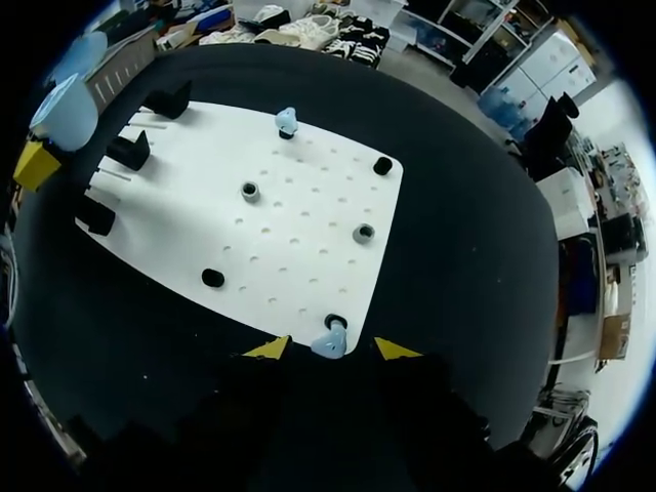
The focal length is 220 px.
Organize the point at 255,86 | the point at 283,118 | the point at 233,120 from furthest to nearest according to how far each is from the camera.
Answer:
the point at 255,86
the point at 233,120
the point at 283,118

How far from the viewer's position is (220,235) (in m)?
0.128

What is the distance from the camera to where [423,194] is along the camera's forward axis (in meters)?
0.177

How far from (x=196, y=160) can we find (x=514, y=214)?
0.360 meters

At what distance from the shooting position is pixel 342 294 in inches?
5.43

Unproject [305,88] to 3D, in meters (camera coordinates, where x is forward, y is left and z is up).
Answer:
(0.176, 0.028, 0.178)

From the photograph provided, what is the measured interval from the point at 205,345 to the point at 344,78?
11.82 inches

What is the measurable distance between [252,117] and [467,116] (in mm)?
2327

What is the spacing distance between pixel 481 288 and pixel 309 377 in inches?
6.92

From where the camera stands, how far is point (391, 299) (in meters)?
0.153

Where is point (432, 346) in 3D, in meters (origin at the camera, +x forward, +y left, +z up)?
(0.154, -0.082, -0.074)

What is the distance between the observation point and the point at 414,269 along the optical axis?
0.529 ft

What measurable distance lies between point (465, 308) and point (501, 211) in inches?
5.55

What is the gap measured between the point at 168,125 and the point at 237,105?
0.234 feet

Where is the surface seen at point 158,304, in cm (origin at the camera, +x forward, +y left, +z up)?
(11.7, 12.7, -3.5)

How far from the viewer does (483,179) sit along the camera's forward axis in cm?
20.6

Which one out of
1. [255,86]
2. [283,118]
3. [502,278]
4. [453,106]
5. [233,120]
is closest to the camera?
[283,118]

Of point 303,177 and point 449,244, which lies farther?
point 449,244

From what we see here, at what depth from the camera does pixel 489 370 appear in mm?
164

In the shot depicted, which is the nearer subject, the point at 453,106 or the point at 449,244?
the point at 449,244

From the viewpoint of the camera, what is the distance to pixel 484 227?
0.624 feet

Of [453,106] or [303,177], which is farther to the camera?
[453,106]

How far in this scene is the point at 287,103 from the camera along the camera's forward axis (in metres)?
0.168
